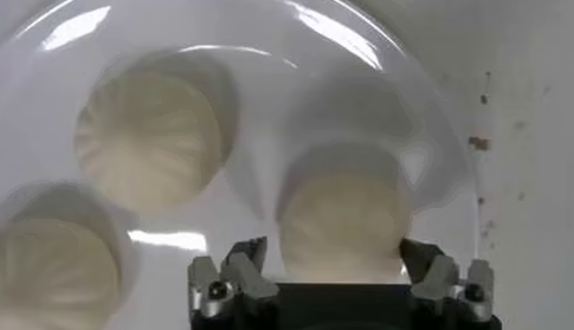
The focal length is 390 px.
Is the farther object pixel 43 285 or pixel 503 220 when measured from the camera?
pixel 503 220

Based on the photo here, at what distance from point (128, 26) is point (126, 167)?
83mm

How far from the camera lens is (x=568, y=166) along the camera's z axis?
0.253 meters

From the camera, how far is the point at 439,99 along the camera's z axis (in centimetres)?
24.3

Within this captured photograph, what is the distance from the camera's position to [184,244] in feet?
0.813

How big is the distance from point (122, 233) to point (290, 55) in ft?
0.495

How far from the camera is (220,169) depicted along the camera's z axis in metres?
0.245

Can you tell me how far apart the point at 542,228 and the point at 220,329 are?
0.231 meters

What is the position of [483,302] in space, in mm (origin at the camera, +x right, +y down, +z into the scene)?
(74, 52, 142)

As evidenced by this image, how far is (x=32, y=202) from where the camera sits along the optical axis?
0.796 ft

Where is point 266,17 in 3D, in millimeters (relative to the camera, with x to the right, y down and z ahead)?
(-12, -89, 233)

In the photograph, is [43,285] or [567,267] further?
[567,267]

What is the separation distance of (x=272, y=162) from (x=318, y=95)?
51 mm

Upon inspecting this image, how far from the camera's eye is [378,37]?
23.7cm

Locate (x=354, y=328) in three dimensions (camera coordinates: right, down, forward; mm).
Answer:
(24, 56, 134)

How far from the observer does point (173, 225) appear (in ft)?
0.810

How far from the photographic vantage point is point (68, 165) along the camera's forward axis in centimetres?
24.2

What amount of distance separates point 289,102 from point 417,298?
13.9cm

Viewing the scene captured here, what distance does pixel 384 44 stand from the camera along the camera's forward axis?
0.779 ft

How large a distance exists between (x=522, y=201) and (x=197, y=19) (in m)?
0.242
